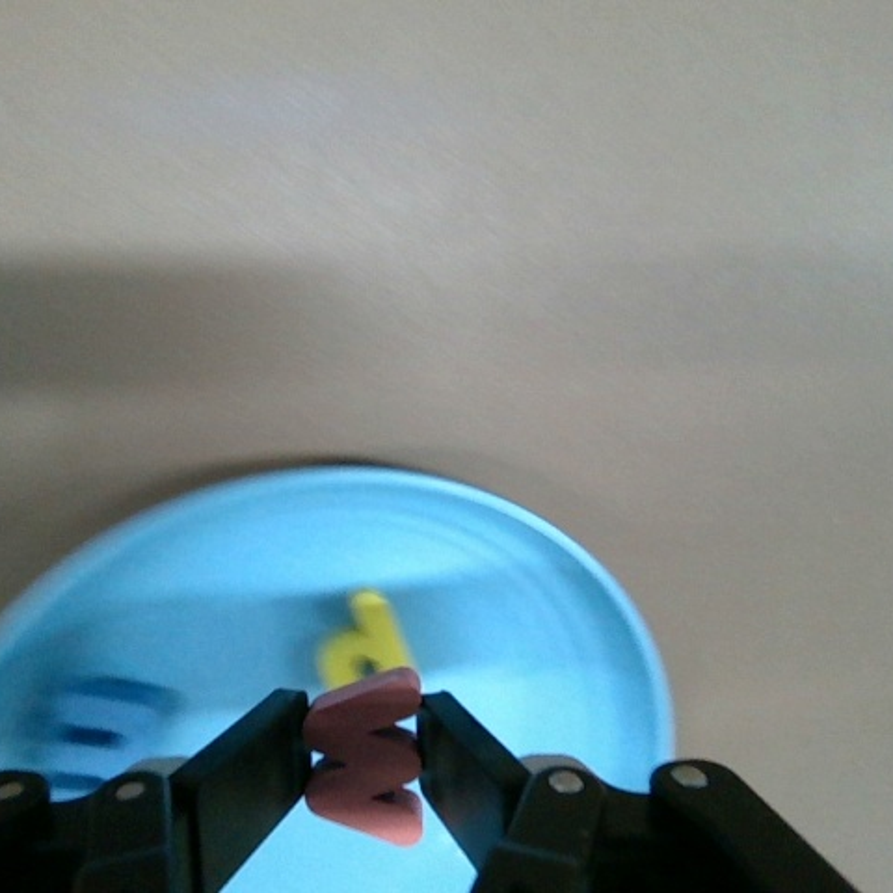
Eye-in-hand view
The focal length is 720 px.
If the arm on the image's left takes whichever of the two is further left, which does it take, the blue letter at x=99, y=732 or the red letter at x=363, y=759? Format: JSON
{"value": "the blue letter"}

To keep the blue letter at x=99, y=732 in view, which half of the photo should you cover, the right or left? Format: JSON
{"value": "right"}

